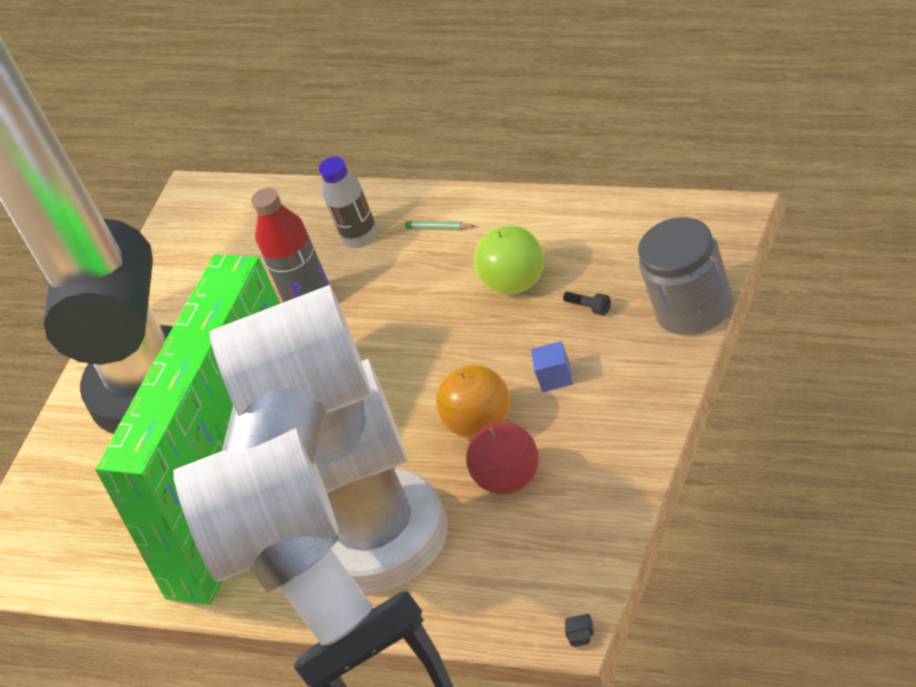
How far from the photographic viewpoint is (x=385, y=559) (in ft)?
9.918

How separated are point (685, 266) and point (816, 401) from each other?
47.08 inches

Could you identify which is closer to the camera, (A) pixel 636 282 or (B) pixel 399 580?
(B) pixel 399 580

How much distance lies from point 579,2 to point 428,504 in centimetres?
212.0

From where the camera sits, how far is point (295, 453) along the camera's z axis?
2685mm

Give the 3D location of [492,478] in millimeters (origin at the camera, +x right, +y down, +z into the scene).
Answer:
(35, 136, 3048)

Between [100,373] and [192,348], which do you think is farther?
[100,373]

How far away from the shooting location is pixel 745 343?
437.4cm

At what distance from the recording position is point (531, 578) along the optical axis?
2.999 meters

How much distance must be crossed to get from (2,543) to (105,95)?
6.830 feet

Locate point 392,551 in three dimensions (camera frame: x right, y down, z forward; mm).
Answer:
(-66, 209, 3028)

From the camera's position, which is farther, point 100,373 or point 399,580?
point 100,373

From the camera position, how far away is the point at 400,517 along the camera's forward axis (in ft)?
9.955

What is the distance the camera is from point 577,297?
10.624ft

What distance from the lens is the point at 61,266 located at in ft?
10.374

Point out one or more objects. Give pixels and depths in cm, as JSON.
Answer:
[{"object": "plug", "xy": [579, 630], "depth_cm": 291.8}, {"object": "jar", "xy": [685, 276], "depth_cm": 311.3}]

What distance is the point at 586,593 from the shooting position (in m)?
2.966

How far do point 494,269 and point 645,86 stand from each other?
164.4 cm
